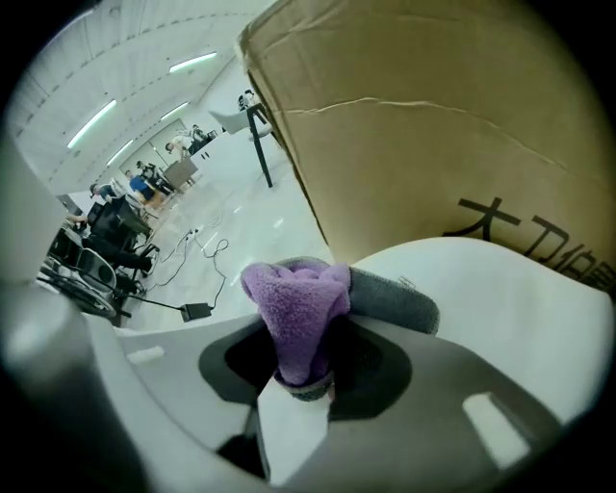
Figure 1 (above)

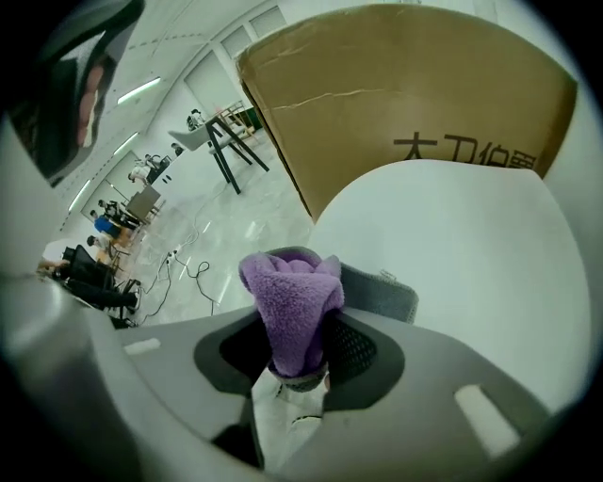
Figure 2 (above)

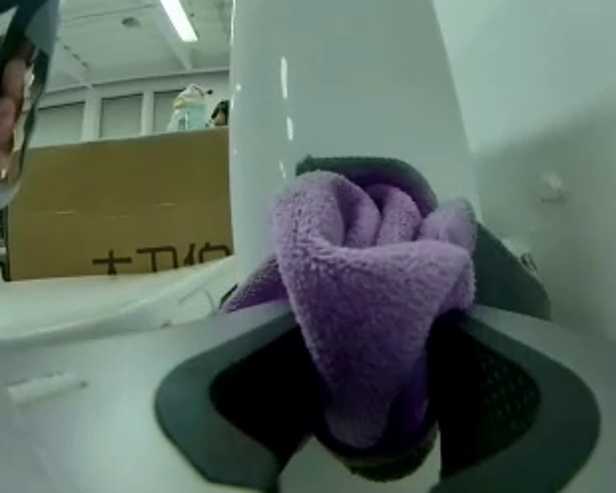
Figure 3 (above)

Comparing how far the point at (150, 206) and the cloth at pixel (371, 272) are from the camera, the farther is the point at (150, 206).
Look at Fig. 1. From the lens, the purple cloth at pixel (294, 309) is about 7.4 centimetres away.
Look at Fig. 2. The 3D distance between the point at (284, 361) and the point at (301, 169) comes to 32.7 centimetres.
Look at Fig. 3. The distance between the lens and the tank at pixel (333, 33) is 12.2 centimetres.
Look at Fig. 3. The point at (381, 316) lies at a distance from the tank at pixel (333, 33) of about 12.9 centimetres.
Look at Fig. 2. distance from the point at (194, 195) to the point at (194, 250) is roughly 111.9 centimetres
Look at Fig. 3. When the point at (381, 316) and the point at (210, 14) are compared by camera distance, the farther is the point at (210, 14).
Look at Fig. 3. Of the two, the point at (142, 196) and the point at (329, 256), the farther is the point at (142, 196).
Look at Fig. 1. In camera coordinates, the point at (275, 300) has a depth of 7.5 centimetres.
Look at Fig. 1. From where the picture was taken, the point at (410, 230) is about 17.2 centimetres away.
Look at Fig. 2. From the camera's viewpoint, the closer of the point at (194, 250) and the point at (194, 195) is the point at (194, 250).
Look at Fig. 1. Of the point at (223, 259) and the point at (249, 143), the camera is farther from the point at (249, 143).
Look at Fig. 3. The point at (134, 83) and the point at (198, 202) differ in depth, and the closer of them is the point at (198, 202).
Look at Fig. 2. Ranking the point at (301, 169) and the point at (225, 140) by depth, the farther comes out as the point at (225, 140).
